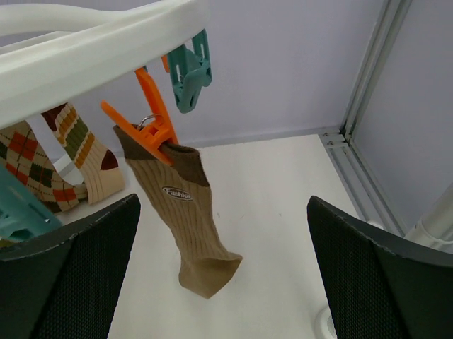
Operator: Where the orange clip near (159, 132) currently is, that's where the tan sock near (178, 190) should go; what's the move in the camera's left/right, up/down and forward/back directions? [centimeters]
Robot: Left 0.3 centimetres / up 3.6 centimetres / back 4.4 centimetres
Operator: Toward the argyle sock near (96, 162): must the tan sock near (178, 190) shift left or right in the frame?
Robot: Left
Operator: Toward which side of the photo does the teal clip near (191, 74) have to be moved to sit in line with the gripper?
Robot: Right
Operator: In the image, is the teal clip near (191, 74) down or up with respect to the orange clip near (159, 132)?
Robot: Up
